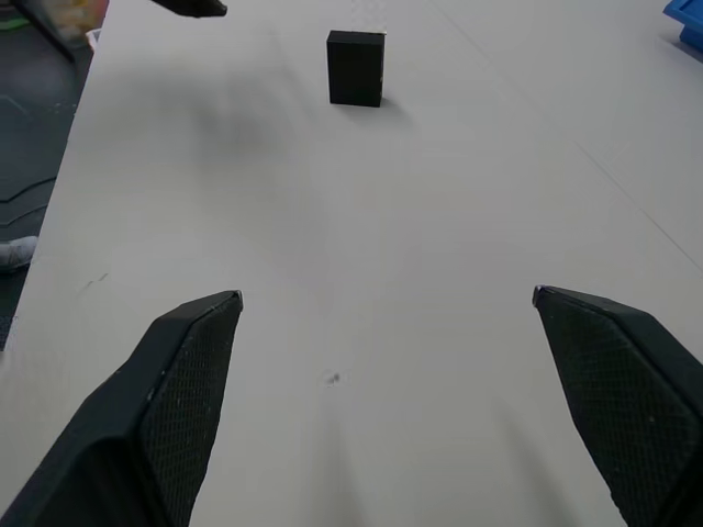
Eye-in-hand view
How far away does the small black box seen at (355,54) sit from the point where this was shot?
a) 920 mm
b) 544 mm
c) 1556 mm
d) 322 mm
d
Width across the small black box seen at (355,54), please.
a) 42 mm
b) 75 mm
a
